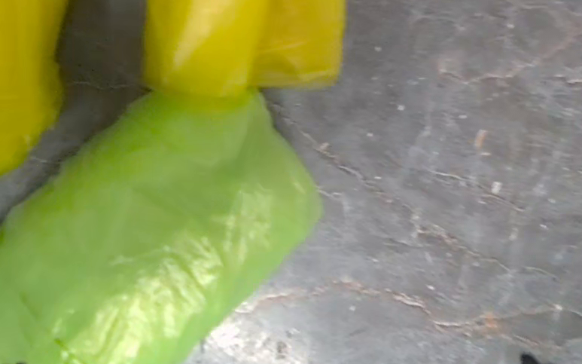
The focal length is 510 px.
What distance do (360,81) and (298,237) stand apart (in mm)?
64

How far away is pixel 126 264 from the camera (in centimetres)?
11.5

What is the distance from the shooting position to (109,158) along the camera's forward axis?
0.118 m

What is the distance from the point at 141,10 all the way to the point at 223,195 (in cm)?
6.4

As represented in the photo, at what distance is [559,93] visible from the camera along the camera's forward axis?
0.207 meters

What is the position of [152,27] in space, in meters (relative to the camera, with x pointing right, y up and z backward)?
(-0.034, 0.035, -0.117)

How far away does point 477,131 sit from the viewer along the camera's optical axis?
7.82 inches

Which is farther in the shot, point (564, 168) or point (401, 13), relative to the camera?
point (564, 168)

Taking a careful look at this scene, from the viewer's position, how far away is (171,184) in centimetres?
11.5

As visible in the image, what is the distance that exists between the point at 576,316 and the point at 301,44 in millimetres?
198

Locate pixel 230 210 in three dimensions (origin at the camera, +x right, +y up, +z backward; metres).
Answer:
(-0.014, -0.006, -0.120)

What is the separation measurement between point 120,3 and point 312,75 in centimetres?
6.4

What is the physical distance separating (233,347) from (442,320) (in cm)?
8.7

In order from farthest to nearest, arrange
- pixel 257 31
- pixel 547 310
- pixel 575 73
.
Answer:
1. pixel 547 310
2. pixel 575 73
3. pixel 257 31

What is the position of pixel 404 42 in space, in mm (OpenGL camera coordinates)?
(40, 47, -177)

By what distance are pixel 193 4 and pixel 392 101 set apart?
0.095m

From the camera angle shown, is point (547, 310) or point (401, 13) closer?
point (401, 13)

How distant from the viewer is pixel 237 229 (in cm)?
12.3

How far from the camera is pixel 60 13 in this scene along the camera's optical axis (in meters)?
0.113

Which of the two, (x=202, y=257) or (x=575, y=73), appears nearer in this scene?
(x=202, y=257)

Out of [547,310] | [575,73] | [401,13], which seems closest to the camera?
[401,13]

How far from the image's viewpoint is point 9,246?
0.394ft

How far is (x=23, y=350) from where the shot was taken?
115 mm
